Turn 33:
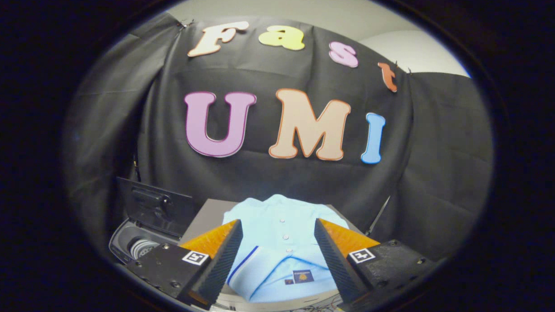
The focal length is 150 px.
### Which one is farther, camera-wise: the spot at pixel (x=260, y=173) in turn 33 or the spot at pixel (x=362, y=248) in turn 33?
The spot at pixel (x=260, y=173) in turn 33

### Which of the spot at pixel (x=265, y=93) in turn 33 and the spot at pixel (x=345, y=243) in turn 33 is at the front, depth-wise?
The spot at pixel (x=345, y=243) in turn 33

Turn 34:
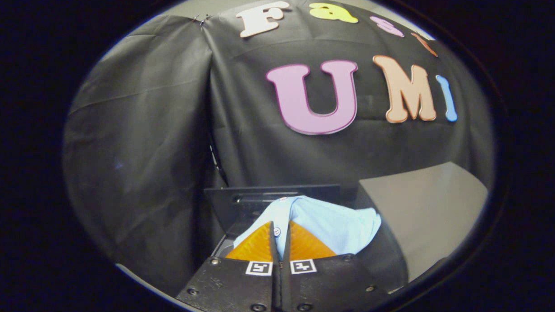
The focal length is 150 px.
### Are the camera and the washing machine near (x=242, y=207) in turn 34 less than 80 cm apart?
Yes

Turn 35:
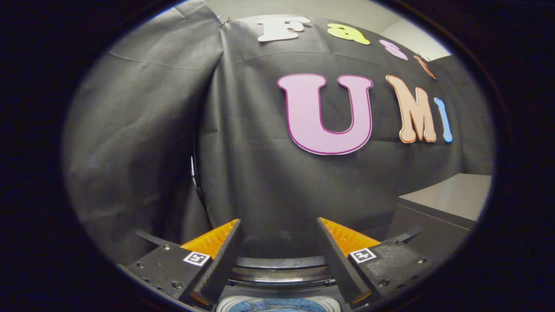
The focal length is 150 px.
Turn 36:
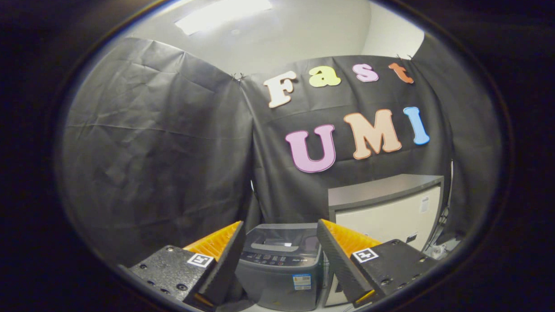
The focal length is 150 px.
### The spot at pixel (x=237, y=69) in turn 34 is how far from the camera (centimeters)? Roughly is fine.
43 cm

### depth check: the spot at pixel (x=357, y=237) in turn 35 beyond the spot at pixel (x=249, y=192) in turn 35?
No

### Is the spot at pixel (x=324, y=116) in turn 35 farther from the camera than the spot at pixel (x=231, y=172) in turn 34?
No

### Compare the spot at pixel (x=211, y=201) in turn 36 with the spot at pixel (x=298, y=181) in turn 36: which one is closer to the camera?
The spot at pixel (x=211, y=201) in turn 36

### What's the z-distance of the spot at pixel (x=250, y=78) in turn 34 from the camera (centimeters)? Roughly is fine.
44 cm

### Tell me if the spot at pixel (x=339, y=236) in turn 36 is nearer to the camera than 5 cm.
No

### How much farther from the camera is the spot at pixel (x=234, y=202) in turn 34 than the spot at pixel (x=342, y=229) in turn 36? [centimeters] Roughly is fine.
22 cm

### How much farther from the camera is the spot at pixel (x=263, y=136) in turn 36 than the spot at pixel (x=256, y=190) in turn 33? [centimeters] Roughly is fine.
31 cm

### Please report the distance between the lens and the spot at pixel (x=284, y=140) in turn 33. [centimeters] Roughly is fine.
57 cm

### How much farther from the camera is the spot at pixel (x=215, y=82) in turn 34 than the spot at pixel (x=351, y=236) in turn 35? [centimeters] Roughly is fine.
37 cm

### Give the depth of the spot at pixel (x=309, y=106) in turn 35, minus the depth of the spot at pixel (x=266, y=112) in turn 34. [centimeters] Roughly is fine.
-6 cm

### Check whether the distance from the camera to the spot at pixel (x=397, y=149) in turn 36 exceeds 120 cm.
No

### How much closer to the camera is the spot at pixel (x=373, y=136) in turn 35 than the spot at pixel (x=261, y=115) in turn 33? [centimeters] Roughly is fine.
16 cm

